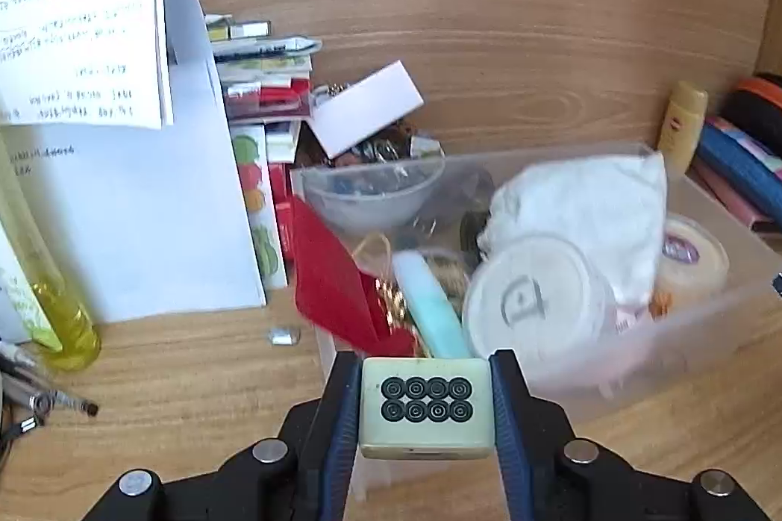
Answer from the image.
Operator: With the gripper opened to 2 centimeters, will the white lid located at [536, 300] fit between the fingers?
(A) Yes
(B) No
Robot: (B) No
Operator: how far is it the white lid located at [536, 300] to the white cloth located at [607, 202]
(A) 13.5 centimeters
(B) 8.3 centimeters
(C) 5.0 centimeters
Robot: (B) 8.3 centimeters
Operator: What's farther from the viewpoint: the white cloth or the white lid located at [536, 300]?
(A) the white cloth
(B) the white lid
Robot: (A) the white cloth
